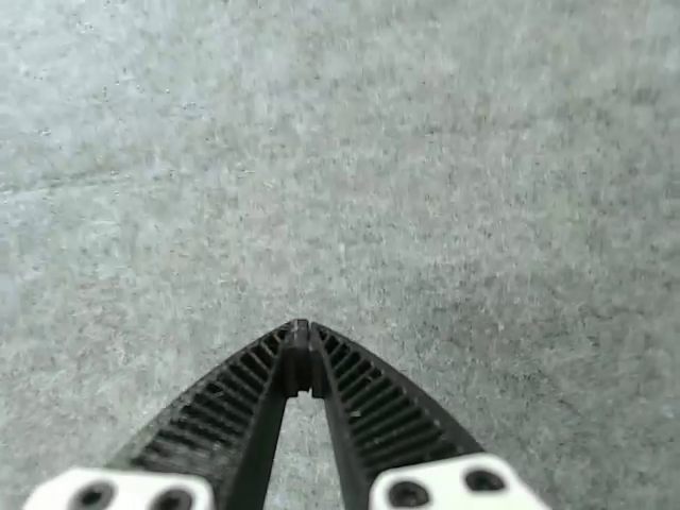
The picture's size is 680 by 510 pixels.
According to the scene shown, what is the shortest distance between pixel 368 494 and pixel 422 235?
0.443ft

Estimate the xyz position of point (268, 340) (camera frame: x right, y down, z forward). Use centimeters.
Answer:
(-1.5, 2.2, 11.8)

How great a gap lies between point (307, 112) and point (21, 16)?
0.674 ft

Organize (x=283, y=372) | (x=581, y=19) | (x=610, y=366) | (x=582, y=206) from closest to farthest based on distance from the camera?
(x=283, y=372), (x=610, y=366), (x=582, y=206), (x=581, y=19)

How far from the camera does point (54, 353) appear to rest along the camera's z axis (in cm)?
21.2

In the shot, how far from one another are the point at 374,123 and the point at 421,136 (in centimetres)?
2.2

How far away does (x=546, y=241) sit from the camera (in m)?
0.19

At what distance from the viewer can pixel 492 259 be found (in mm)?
189

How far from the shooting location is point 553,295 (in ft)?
0.59

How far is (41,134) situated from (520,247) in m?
0.24

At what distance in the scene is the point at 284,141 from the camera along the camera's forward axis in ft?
0.74

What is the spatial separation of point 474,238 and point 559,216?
33 mm

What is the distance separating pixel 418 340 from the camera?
0.605 ft

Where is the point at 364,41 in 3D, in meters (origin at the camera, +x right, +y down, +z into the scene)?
(0.018, -0.102, 0.239)

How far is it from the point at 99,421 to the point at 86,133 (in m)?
0.14

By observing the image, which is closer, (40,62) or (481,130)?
(481,130)

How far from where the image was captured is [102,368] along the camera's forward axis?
20.5cm

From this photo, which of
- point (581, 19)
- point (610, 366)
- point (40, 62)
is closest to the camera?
point (610, 366)

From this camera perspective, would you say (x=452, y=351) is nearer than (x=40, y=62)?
Yes

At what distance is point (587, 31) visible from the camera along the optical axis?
8.49 inches

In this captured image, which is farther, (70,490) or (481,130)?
(481,130)

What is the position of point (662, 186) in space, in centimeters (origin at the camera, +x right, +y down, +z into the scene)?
(12.8, -2.4, 18.6)

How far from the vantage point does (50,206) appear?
0.24m
